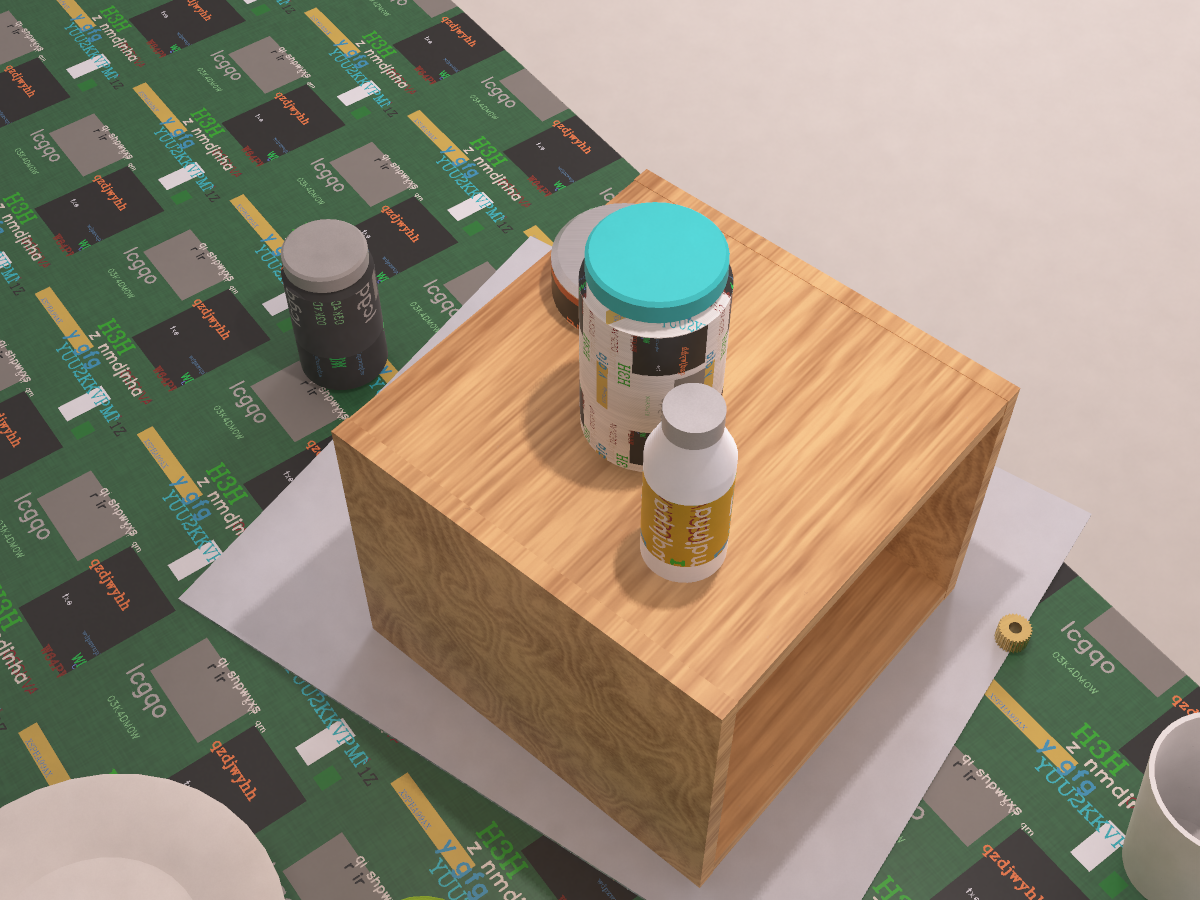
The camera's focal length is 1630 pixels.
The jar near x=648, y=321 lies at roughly 0.781 metres from the camera.
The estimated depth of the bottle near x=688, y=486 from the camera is 0.773 metres.
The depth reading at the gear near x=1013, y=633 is 1.048 metres.
